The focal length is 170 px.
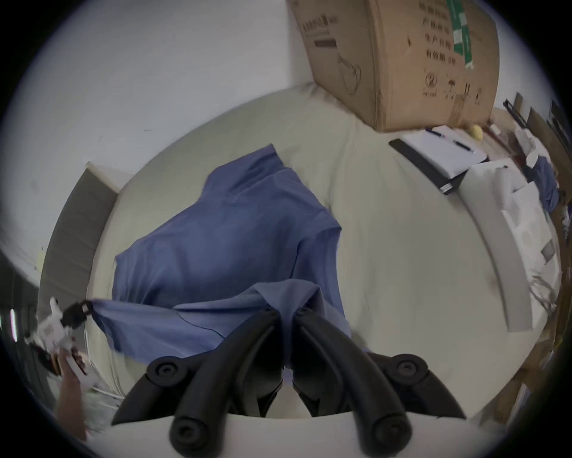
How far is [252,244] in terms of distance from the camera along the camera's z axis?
252mm

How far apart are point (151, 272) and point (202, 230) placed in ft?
0.549

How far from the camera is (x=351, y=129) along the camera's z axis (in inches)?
13.31

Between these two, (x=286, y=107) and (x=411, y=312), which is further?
(x=286, y=107)

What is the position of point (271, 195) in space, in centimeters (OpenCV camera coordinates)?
(-2.4, -5.8, 28.1)

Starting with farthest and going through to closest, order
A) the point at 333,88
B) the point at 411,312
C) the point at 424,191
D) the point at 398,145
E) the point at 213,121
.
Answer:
the point at 213,121 > the point at 333,88 > the point at 398,145 > the point at 424,191 > the point at 411,312

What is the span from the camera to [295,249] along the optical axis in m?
0.227

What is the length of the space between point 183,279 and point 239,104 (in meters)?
0.827

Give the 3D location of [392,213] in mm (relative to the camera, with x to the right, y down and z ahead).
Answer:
(158, -23, 219)

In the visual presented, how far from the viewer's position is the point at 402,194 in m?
0.228

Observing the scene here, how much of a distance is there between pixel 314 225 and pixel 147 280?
1.218ft

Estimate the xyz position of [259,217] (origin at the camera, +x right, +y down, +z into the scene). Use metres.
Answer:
(-0.042, -0.019, 0.271)

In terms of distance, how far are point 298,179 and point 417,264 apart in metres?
0.231

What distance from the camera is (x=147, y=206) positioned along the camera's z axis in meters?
0.457

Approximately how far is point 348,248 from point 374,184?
0.410 feet

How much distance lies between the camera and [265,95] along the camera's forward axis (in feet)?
2.104

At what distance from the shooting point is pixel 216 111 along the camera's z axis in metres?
0.689

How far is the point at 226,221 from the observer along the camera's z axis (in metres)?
0.289

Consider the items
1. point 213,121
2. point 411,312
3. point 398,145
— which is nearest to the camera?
point 411,312

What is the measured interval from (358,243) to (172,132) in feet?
3.434

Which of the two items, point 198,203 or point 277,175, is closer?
point 277,175

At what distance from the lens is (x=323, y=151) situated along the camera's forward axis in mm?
318

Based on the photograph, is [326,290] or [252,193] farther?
[252,193]
